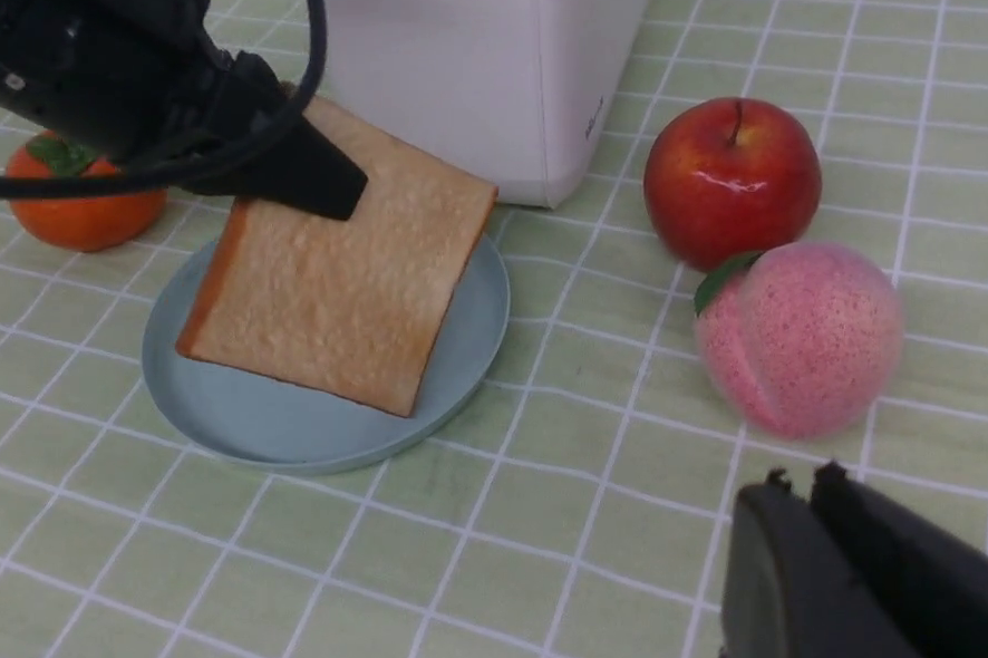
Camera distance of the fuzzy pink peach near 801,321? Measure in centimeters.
Around 39.5 cm.
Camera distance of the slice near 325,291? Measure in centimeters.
Around 43.2 cm.
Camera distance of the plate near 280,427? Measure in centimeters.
Around 48.8 cm.
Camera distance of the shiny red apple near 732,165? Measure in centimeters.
Around 46.2 cm.
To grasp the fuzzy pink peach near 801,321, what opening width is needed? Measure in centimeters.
Approximately 7.8 cm.
